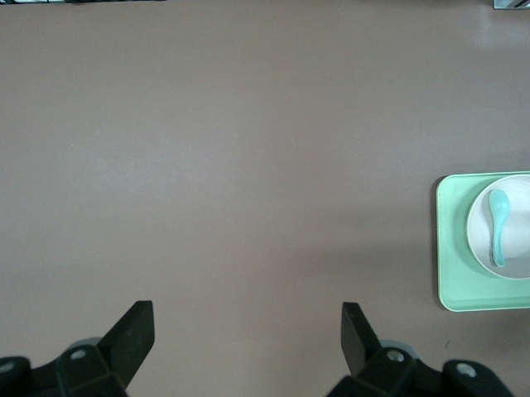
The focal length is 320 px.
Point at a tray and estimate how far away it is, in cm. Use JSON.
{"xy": [468, 289], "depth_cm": 62.1}
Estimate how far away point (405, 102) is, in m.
0.601
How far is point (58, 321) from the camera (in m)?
0.616
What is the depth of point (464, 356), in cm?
63.0
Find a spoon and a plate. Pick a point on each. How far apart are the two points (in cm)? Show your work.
Spoon: pixel (499, 202), depth ≈ 60.4 cm
Plate: pixel (516, 185), depth ≈ 60.4 cm
Gap in the image plane ≈ 4.5 cm
Depth gap = 60.4 − 60.4 = 0.0 cm
Total distance = √(gap in the image plane² + depth gap²) = √(4.5² + 0.0²) = 4.5 cm
